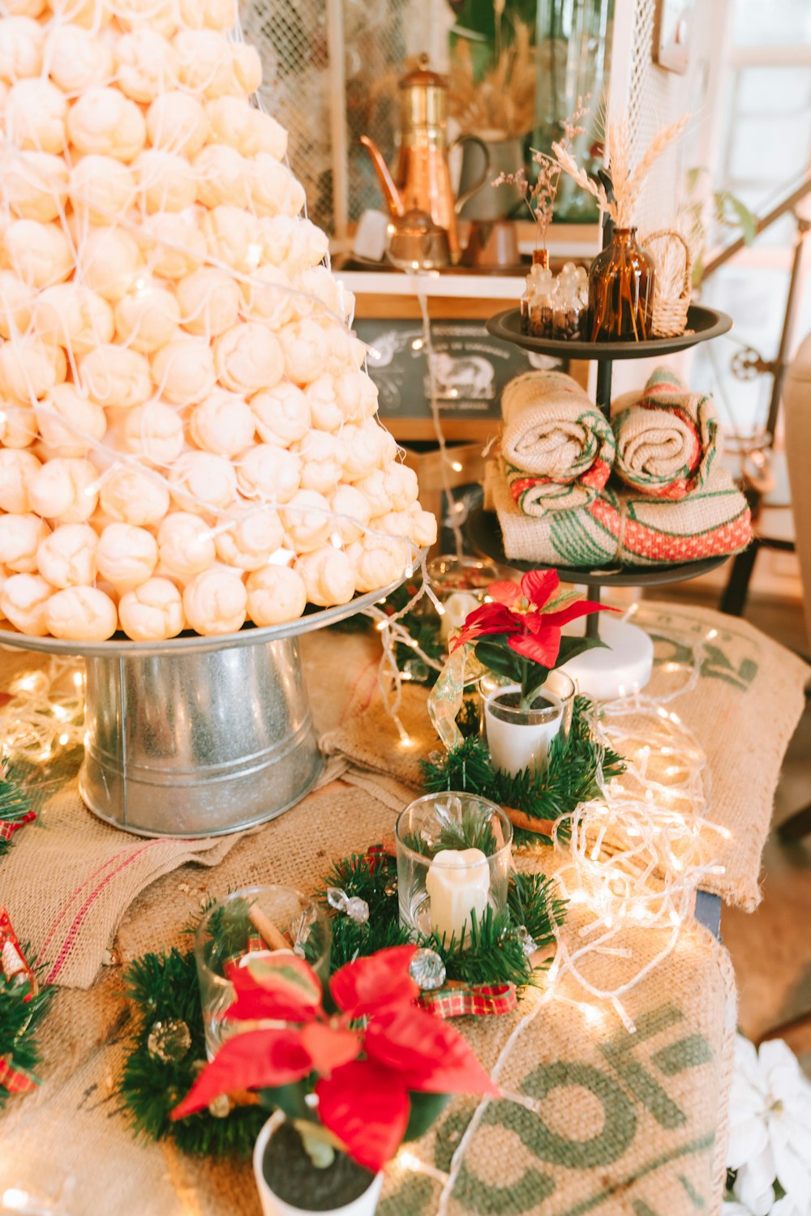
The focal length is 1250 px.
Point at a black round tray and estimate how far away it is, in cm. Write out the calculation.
Position in the image: (613, 575)
Opposite edges: (467, 537), (725, 561)
Size in the image = √((725 - 467)² + (561 - 537)²) = 259 px
True size ≈ 27.4 cm
Distance = focal length × true size / size in the image = 1250 × 27.4 / 259 = 132.2 cm
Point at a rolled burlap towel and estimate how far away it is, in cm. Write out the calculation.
Position in the image: (553, 443)
Opposite edges: (538, 371), (568, 510)
Size in the image = √((568 - 538)² + (510 - 371)²) = 142 px
True size ≈ 14.6 cm
Distance = focal length × true size / size in the image = 1250 × 14.6 / 142 = 128.5 cm
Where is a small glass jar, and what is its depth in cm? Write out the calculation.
Position in the image: (252, 938)
Opposite edges: (201, 999), (306, 895)
Size in the image = √((306 - 201)² + (999 - 895)²) = 148 px
True size ≈ 11.0 cm
Distance = focal length × true size / size in the image = 1250 × 11.0 / 148 = 92.9 cm
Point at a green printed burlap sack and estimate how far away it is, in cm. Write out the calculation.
Position in the image: (624, 527)
Opposite edges: (499, 527), (750, 524)
Size in the image = √((750 - 499)² + (527 - 524)²) = 251 px
True size ≈ 26.3 cm
Distance = focal length × true size / size in the image = 1250 × 26.3 / 251 = 131.0 cm
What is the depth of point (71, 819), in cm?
115.8
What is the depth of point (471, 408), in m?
1.689
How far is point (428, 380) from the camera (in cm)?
167.8
